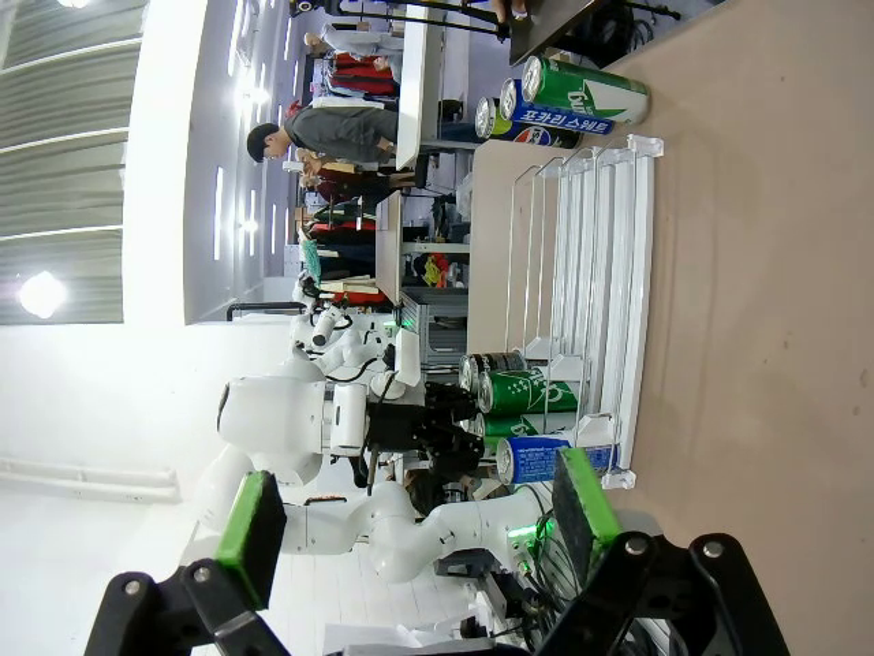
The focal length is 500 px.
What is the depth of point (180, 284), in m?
3.810
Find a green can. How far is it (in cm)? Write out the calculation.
Location: (508, 392)
Endpoints: (527, 371), (530, 412)
Span in the image = sqrt((530 - 527)^2 + (412 - 371)^2) = 41 px
Physical span ≈ 5.0 cm
Depth = focal length * physical span / span in the image = 500 * 5.0 / 41 = 61.0 cm
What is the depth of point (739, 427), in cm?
36.1
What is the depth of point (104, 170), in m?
3.517
